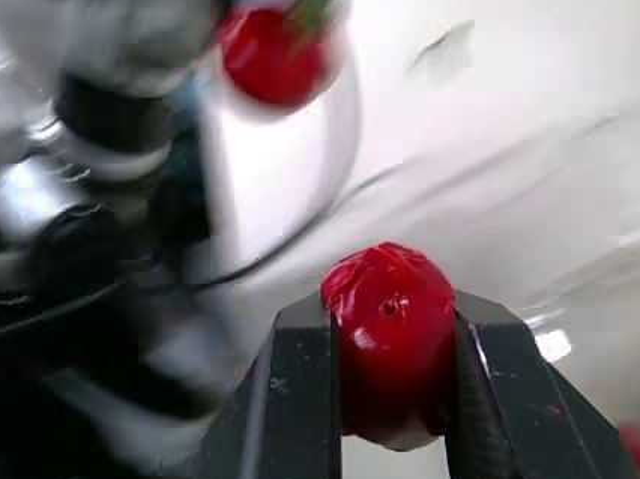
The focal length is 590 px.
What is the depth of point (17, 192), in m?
0.327
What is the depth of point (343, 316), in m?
0.080
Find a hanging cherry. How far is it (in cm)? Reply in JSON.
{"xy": [275, 54], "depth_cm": 16.3}
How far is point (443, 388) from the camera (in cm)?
8.0
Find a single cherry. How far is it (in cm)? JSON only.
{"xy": [388, 344], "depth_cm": 7.7}
